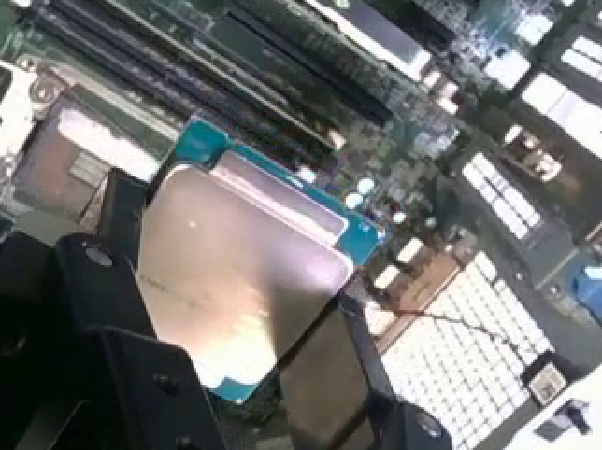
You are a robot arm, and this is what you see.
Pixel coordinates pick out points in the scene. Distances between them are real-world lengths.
Going straight from pixel x=440, y=428 to pixel x=440, y=83 covers 19 centimeters.
The estimated distance from pixel x=264, y=112 to pixel x=4, y=236 is 24 centimeters.
The range from the camera to pixel x=4, y=236 is 10 centimeters.
The picture puts pixel x=440, y=83 at a depth of 29 centimeters.
The real-world distance between pixel x=137, y=118 and pixel x=320, y=327 is approximately 21 centimeters.
Pixel x=137, y=118 sits 34 centimeters from the camera.
